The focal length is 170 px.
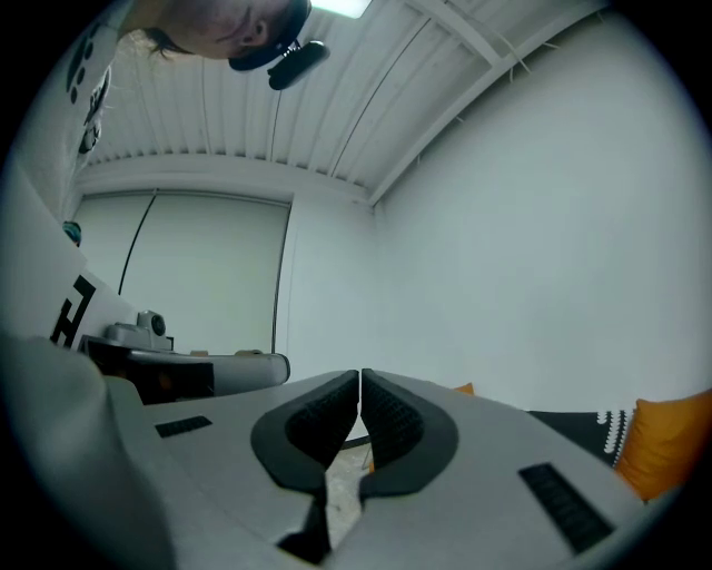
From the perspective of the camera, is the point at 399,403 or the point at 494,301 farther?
the point at 494,301

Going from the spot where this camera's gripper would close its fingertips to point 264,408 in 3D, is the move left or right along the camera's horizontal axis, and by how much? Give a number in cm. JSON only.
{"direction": "left", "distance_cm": 3.2}

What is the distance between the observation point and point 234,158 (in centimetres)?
140.6

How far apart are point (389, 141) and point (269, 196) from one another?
1.482 m

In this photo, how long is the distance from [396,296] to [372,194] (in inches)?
54.16

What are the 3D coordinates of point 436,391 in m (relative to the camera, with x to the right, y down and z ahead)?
(0.038, 0.053, 0.072)

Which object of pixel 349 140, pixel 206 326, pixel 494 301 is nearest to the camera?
pixel 494 301

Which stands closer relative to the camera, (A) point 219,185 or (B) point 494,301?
(B) point 494,301

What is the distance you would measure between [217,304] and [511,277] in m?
2.236

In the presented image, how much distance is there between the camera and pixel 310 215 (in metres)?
1.755

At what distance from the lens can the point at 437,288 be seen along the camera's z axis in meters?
1.245

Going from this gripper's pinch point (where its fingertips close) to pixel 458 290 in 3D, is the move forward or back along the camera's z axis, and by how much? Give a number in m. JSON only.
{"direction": "forward", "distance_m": 0.973}

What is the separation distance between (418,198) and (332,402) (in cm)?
184.6

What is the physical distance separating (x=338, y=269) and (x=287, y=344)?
0.876 m

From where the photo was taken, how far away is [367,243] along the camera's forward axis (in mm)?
2004

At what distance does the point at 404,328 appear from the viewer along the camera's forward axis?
1.491 metres

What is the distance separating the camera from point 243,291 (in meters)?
1.401

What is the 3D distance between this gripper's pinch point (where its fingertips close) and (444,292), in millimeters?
1253

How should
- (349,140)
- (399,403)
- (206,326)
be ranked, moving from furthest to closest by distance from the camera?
(349,140)
(206,326)
(399,403)

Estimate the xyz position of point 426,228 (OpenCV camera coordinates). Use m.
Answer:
(0.599, -0.508, 1.424)

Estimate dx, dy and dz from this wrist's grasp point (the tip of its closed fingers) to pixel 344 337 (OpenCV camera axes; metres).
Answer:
(-0.147, 0.456, 1.463)

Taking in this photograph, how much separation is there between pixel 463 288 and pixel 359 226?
4.661 ft

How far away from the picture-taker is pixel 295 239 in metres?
1.609

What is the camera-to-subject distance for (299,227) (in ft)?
5.460

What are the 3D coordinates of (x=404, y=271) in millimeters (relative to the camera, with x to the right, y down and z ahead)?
(432, -136, 1618)

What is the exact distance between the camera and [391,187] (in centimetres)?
202.8

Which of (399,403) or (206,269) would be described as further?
(206,269)
